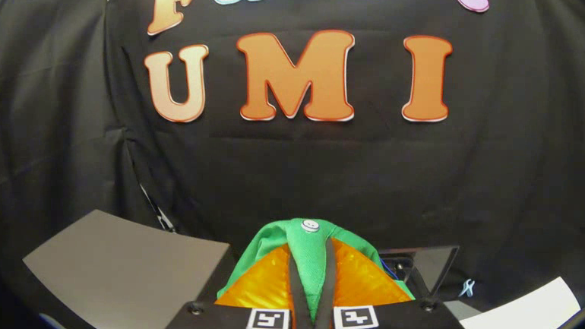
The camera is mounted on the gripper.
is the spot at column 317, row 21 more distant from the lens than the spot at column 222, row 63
no
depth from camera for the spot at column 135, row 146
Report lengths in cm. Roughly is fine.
106 cm
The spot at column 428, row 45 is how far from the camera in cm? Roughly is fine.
63 cm
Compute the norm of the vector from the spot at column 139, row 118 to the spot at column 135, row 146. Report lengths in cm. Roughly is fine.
16 cm
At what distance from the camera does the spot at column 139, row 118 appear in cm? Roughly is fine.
101 cm
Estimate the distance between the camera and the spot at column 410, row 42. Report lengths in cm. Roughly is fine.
64 cm
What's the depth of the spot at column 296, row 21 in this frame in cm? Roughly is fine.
69 cm
